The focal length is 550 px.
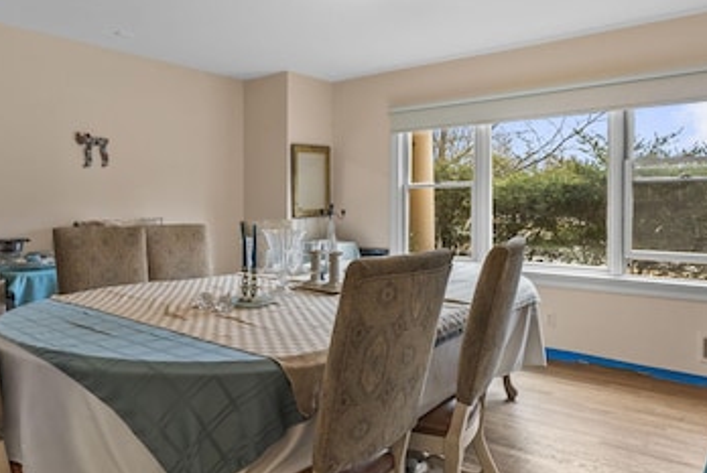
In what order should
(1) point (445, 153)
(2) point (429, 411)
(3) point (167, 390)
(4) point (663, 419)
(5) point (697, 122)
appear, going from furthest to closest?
(1) point (445, 153)
(5) point (697, 122)
(4) point (663, 419)
(2) point (429, 411)
(3) point (167, 390)

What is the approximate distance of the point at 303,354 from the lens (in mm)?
1606

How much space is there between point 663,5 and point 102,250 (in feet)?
12.3

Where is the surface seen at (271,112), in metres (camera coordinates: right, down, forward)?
(-0.83, -1.22, 5.22)

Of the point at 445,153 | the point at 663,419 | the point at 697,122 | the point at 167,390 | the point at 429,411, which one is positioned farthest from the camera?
the point at 445,153

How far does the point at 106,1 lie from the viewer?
309 centimetres

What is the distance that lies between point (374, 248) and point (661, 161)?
236cm

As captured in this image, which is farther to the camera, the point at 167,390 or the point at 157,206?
the point at 157,206

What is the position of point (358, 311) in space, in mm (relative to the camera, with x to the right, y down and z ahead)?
(0, 181, 1385)

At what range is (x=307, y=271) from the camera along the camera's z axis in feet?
10.7

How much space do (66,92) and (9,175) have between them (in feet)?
2.59

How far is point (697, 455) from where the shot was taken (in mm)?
3045

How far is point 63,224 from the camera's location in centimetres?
389

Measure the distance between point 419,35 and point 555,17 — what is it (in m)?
0.91

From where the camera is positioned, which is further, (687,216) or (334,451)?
(687,216)

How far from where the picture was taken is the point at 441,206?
207 inches

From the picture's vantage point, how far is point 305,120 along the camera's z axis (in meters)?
5.32

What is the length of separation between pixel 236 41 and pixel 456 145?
220 centimetres

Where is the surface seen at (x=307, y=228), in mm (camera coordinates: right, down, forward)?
(-491, -93, 5402)

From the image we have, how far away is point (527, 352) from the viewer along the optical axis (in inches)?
126

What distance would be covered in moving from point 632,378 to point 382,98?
119 inches

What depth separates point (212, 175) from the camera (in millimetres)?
5147

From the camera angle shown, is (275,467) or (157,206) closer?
(275,467)
